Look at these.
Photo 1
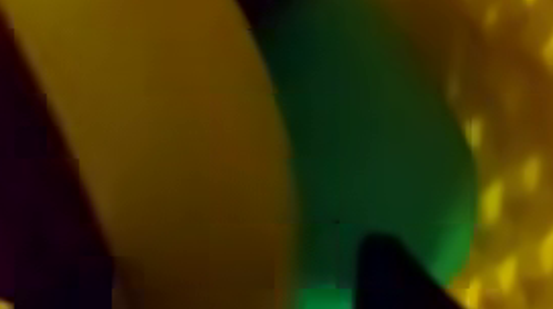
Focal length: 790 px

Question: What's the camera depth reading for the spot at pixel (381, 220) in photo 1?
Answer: 16.1 cm

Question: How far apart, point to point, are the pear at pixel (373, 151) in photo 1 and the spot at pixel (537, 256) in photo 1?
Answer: 5.1 cm

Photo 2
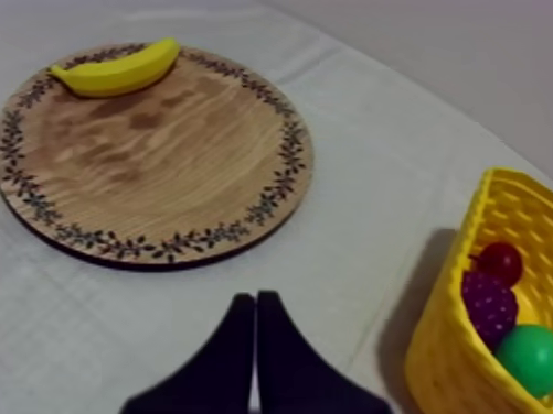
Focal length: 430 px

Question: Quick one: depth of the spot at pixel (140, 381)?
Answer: 24.9 cm

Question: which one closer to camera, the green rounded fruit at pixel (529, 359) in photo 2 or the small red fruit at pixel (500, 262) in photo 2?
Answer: the green rounded fruit

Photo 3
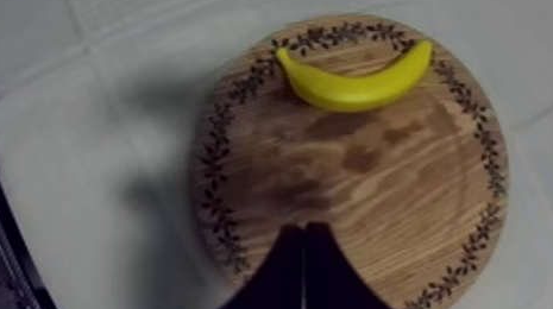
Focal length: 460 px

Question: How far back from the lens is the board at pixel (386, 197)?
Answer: 42.5 cm

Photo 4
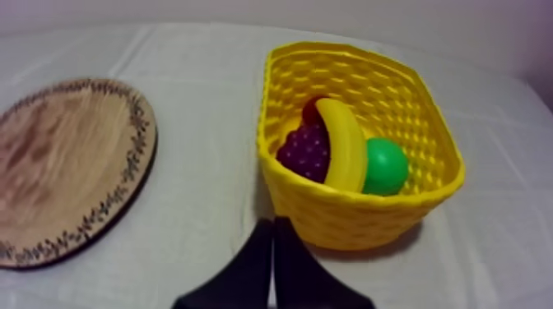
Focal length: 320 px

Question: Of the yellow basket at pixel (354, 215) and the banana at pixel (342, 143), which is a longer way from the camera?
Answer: the banana

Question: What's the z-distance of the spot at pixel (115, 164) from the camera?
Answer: 32.3 cm

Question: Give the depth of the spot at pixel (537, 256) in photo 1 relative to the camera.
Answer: 17.7 cm

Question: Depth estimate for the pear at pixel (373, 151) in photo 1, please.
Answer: 16.0 cm

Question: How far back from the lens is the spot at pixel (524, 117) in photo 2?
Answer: 55.9 cm

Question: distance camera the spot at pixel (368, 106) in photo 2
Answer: 52.9 cm

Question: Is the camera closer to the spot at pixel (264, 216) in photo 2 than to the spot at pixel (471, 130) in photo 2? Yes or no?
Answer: yes

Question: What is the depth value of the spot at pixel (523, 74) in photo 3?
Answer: 45.8 cm

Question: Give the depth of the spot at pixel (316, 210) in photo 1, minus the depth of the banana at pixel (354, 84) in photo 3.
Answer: -24.1 cm

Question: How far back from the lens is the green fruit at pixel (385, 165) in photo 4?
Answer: 31.2 cm

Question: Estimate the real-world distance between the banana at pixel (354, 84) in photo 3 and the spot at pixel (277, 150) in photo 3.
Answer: 9.1 cm

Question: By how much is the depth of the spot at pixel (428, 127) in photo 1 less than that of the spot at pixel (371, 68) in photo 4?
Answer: 20.8 cm

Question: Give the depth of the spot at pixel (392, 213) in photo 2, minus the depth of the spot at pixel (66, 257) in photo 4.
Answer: 16.5 cm

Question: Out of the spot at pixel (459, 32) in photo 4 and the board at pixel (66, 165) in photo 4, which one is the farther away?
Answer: the spot at pixel (459, 32) in photo 4

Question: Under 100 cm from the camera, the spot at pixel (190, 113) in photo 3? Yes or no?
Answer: yes

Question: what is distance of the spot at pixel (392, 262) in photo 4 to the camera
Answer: 29.2 cm

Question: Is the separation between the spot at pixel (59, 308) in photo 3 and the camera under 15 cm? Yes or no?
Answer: no

